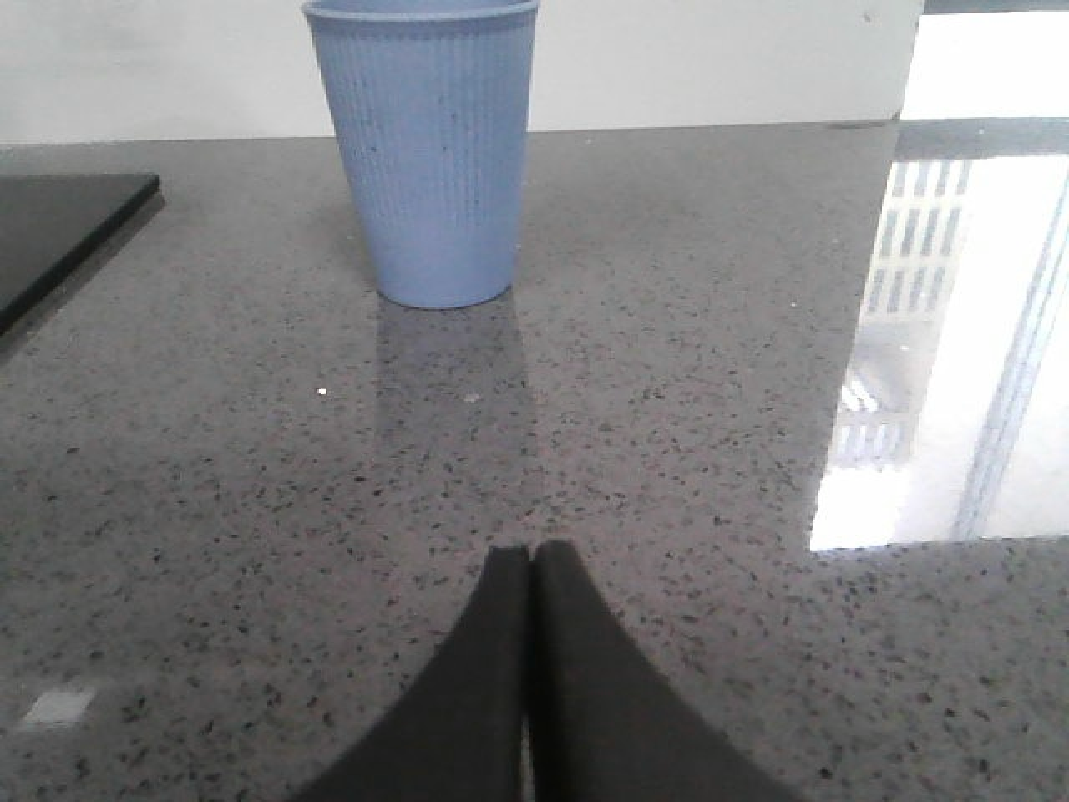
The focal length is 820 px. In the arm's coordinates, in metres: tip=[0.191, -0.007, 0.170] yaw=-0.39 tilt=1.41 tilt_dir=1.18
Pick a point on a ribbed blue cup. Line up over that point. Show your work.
Ribbed blue cup: at (430, 151)
Going straight down, the gripper lands: below the picture
Offset right in the picture ≈ -0.032 m
Offset up in the picture ≈ 0.189 m
Picture right, in the arm's axes = (cos(yaw), sin(yaw)) = (cos(-0.39), sin(-0.39)) = (0.925, -0.380)
Picture up, in the arm's axes = (-sin(yaw), cos(yaw)) = (0.380, 0.925)
Move = offset right × picture right + offset up × picture up = -0.032 × (0.925, -0.380) + 0.189 × (0.380, 0.925) = (0.042, 0.187) m
Target = tip + move = (0.191, -0.007) + (0.042, 0.187) = (0.233, 0.180) m
Length of the move = √(0.042² + 0.187²) = 0.192 m
Lined up already (within 0.02 m)? 0.192 ≥ 0.02, so no
